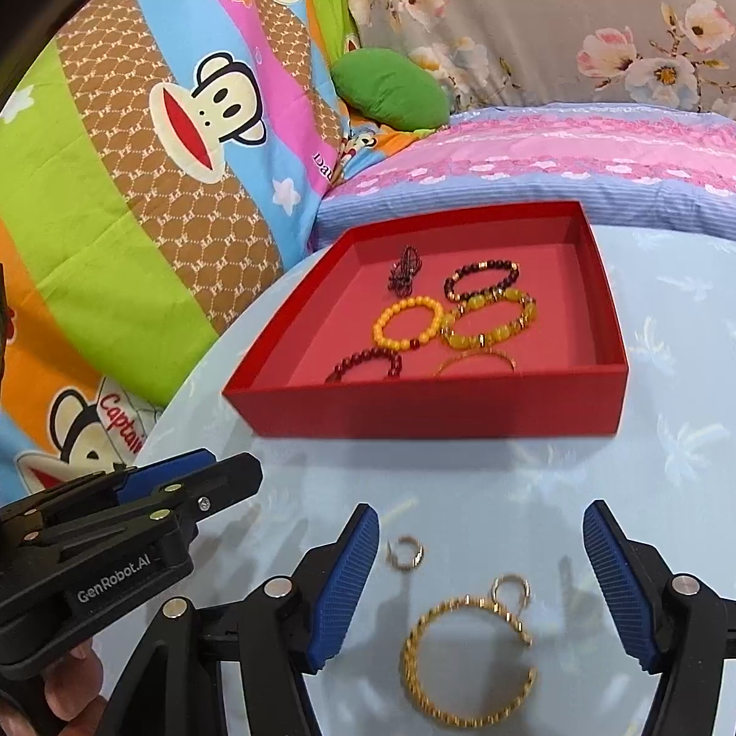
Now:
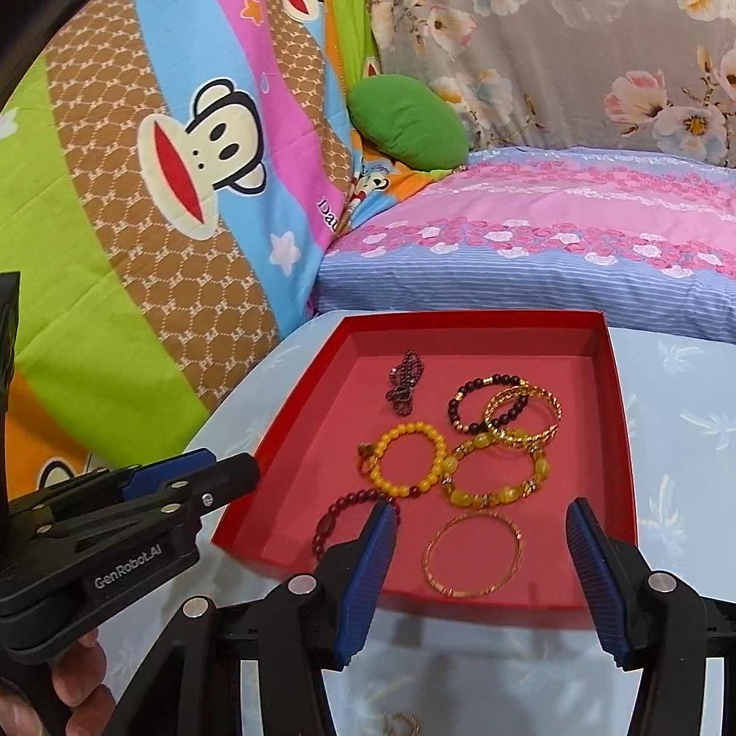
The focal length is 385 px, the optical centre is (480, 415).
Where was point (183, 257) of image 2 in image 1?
[194, 197]
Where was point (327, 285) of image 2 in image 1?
[325, 226]
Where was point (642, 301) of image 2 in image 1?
[616, 204]
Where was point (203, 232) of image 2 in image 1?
[211, 176]
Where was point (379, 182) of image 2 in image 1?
[367, 141]
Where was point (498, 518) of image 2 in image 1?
[494, 353]
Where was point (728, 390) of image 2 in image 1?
[701, 262]
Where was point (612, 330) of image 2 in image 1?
[590, 220]
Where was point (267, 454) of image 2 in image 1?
[274, 332]
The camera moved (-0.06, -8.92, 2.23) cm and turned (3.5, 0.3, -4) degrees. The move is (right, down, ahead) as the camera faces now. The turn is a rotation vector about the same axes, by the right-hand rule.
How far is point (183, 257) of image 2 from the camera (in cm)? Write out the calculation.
Match in image 1: (194, 197)
Lens distortion: too large to triangulate
Estimated depth ~ 28.9 cm
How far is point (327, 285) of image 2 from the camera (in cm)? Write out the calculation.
Match in image 1: (325, 226)
Lens distortion: too large to triangulate
Estimated depth ~ 49.4 cm
